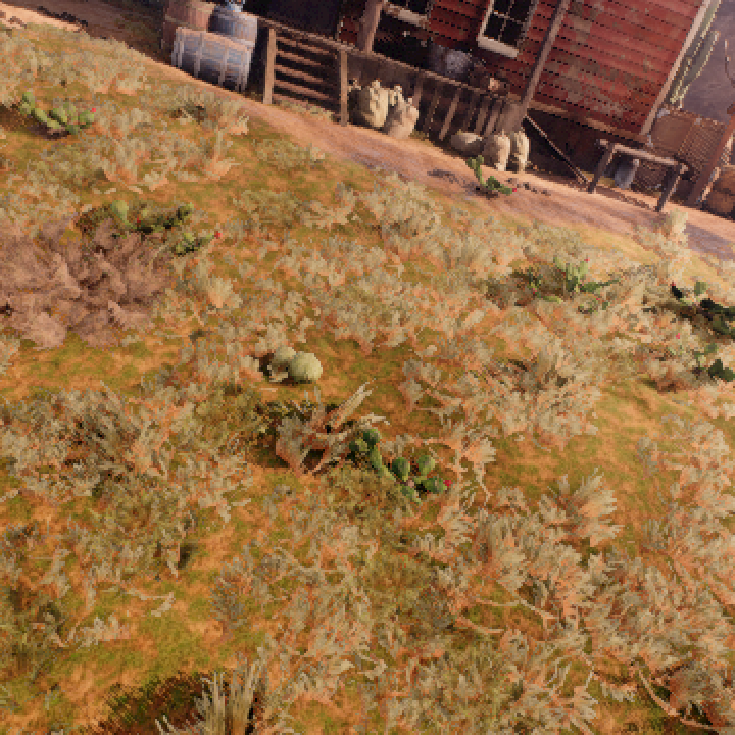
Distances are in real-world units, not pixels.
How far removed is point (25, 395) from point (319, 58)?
859 cm

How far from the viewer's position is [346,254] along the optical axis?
6112 mm

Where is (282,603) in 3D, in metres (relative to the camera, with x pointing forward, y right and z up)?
(3.46, -0.46, -1.26)

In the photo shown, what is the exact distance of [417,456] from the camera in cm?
448

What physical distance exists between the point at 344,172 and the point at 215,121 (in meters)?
1.53

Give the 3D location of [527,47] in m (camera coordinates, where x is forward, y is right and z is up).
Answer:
(13.24, 3.17, 6.38)

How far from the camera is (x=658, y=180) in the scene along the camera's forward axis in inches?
610

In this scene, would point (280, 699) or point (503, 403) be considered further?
point (503, 403)

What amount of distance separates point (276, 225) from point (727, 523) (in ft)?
14.9

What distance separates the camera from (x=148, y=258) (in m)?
5.02

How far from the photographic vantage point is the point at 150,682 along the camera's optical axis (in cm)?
295

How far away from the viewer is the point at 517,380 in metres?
5.38

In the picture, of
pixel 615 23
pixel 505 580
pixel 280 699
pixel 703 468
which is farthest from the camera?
pixel 615 23

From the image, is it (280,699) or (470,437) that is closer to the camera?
(280,699)

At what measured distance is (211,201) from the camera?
248 inches

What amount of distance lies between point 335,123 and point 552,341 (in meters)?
5.57

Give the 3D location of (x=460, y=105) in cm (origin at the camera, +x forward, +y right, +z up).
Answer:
(1168, 162, 464)

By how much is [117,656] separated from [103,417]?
136 centimetres

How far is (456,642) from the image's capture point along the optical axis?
3.53 meters

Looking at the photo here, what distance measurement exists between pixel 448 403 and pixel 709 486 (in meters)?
2.00

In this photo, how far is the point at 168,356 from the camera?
4663 mm

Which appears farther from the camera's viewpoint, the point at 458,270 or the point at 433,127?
the point at 433,127

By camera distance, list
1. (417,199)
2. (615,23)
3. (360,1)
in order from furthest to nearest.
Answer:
1. (615,23)
2. (360,1)
3. (417,199)
